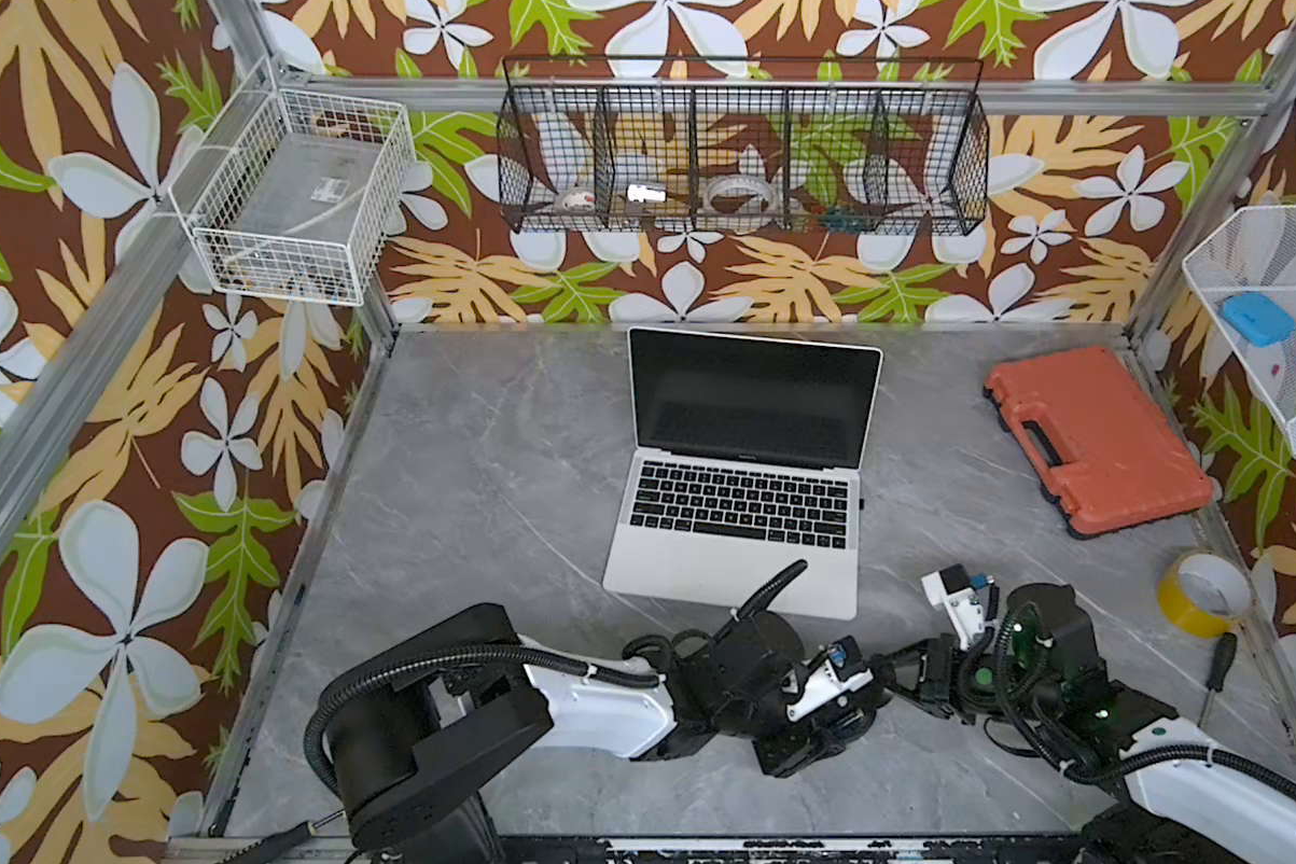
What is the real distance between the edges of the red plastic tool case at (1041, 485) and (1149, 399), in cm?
21.7
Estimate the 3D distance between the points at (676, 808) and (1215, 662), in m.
0.625
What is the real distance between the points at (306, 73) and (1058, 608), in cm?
99.9
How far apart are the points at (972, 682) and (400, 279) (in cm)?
96.2
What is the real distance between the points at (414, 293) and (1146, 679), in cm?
112.5
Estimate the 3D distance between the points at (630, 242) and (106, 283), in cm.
62.5
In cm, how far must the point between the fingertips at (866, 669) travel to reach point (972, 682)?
12.2
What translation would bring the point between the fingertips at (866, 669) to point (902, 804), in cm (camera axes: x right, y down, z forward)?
3.6, 13.7, -0.3
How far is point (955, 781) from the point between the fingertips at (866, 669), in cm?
15.3
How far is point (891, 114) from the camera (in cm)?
94.8
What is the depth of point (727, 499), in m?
1.025
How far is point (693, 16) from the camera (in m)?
0.886
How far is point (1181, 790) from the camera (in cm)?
56.7
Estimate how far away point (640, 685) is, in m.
0.613
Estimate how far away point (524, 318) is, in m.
1.262
